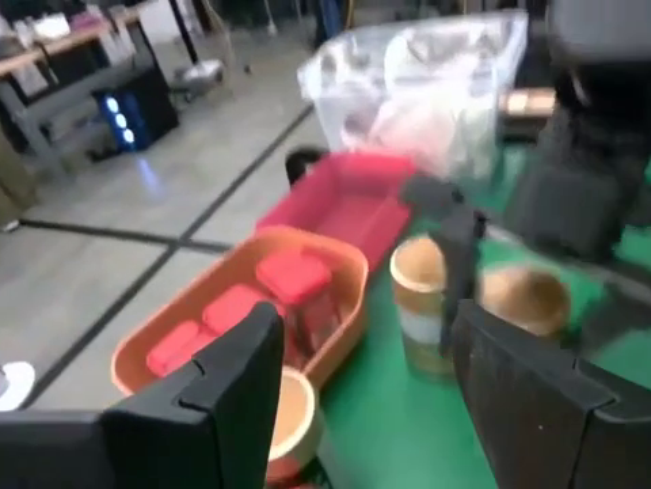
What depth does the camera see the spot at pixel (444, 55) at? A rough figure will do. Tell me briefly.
Looks like 0.65 metres.

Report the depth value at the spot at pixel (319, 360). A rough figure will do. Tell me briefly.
Looks like 0.35 metres.

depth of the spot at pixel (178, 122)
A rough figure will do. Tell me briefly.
Close to 3.90 metres.

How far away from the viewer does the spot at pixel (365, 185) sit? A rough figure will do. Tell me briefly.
About 0.63 metres from the camera.

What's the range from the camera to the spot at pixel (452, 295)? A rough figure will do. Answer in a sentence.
The spot at pixel (452, 295) sits about 0.27 metres away.

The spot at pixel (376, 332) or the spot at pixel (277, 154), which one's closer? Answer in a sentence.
The closer one is the spot at pixel (376, 332).

